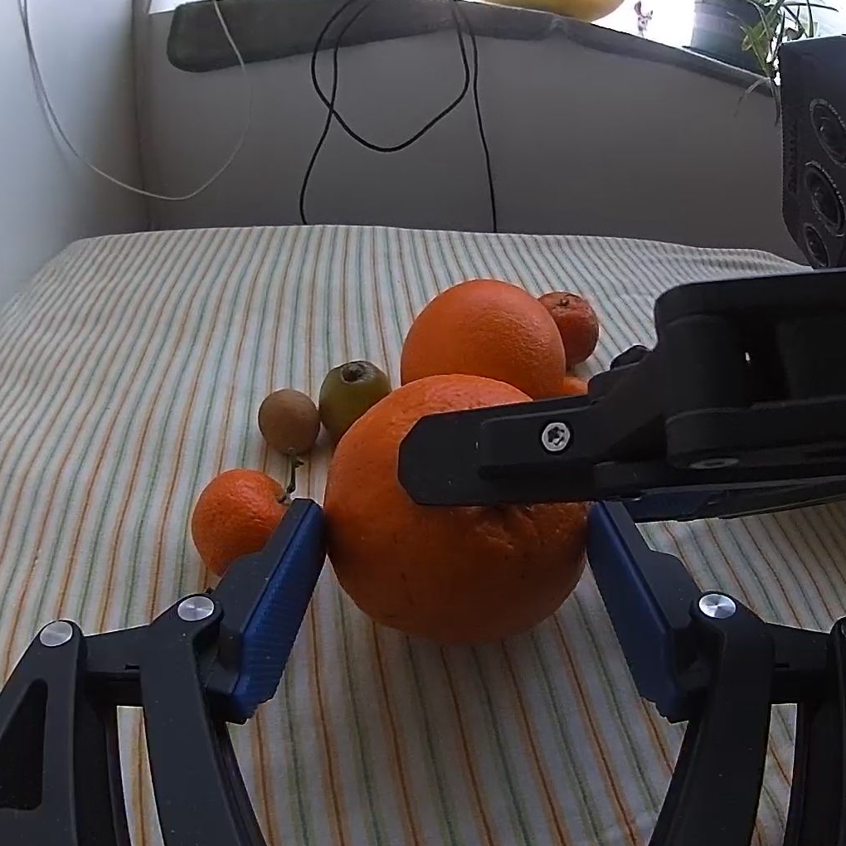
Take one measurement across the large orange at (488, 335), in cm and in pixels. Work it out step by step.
Physical span ≈ 5.8 cm
Edges: (410, 327), (563, 344)
Apparent span = √((563 − 410)² + (344 − 327)²) = 154 px
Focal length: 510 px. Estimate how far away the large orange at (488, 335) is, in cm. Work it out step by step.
Depth = focal length × physical span / apparent span = 510 × 5.8 / 154 = 19.2 cm
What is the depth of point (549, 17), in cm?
45.3
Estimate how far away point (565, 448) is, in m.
0.074
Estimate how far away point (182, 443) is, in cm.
19.1
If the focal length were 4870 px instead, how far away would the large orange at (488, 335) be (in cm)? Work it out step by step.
Depth = focal length × physical span / apparent span = 4870 × 5.8 / 154 = 183.4 cm
